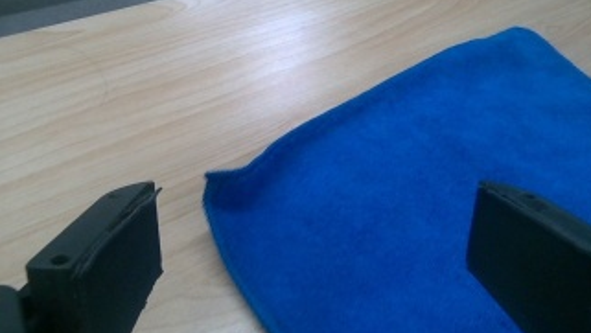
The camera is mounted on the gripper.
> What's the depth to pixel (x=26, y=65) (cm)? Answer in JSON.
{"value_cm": 25.7}
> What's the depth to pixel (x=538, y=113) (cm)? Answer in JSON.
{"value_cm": 27.9}
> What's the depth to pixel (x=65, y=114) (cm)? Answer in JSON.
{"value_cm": 23.3}
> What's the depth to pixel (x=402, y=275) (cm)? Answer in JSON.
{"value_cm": 19.2}
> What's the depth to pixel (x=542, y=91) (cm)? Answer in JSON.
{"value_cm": 29.6}
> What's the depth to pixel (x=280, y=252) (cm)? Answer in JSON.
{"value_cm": 19.1}
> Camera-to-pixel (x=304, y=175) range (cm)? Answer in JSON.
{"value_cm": 22.1}
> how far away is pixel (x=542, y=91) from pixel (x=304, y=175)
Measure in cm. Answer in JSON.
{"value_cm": 19.5}
